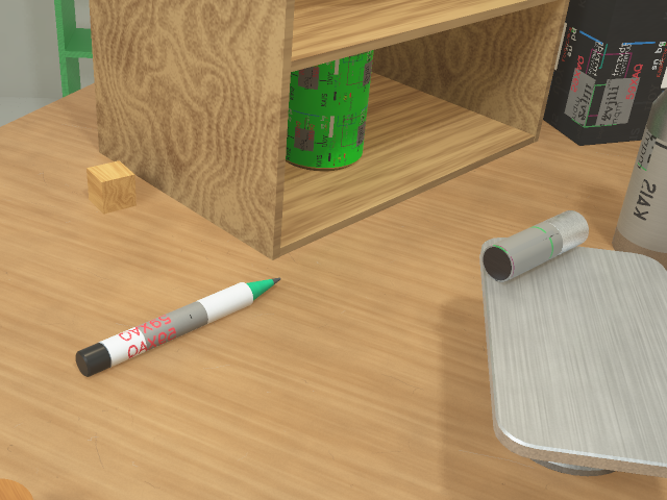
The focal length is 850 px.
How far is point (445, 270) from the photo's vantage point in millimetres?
592

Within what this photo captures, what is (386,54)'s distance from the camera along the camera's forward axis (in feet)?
2.896

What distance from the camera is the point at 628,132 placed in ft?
2.649

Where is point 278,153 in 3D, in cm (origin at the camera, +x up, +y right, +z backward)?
(6.1, -3.5, -54.3)

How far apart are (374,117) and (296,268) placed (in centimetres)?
26.7

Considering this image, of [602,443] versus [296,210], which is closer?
[602,443]

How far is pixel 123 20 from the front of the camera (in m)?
0.616

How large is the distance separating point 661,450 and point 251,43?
32.6cm

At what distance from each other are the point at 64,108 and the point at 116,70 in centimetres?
15.5

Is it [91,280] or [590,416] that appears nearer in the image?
[590,416]

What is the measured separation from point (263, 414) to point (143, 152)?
0.925 ft

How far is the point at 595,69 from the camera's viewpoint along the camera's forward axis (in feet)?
2.494

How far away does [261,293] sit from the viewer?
21.12 inches

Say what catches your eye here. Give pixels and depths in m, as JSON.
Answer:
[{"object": "battery", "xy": [535, 246], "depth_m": 0.465}, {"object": "marker", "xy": [168, 326], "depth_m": 0.490}, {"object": "cube", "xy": [112, 186], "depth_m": 0.612}]

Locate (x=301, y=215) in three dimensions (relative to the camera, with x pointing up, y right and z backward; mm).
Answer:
(26, -23, -628)

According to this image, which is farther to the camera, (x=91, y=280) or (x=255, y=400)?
(x=91, y=280)

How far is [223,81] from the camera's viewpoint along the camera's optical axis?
55.7cm

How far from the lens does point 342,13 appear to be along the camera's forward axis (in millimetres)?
613
